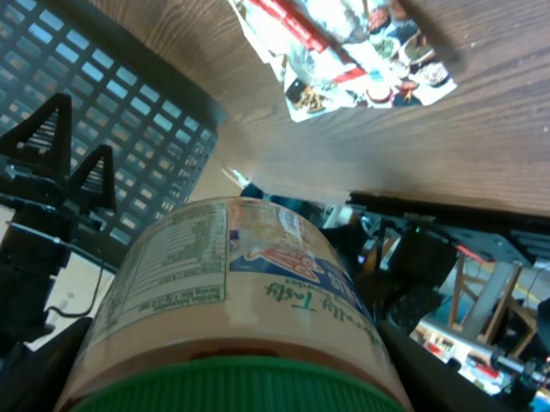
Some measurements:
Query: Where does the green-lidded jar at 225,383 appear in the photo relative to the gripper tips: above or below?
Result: below
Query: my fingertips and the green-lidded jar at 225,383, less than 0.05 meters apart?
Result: yes
